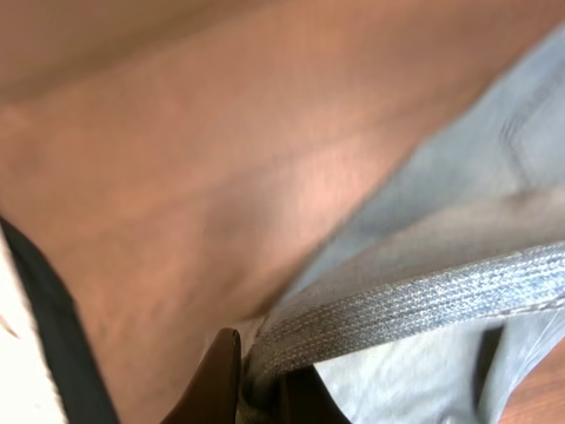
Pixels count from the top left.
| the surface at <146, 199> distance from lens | 38.0 cm. |
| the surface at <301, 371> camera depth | 7.1 cm. |
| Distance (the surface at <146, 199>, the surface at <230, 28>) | 19.9 cm. |
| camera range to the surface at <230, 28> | 39.9 cm. |
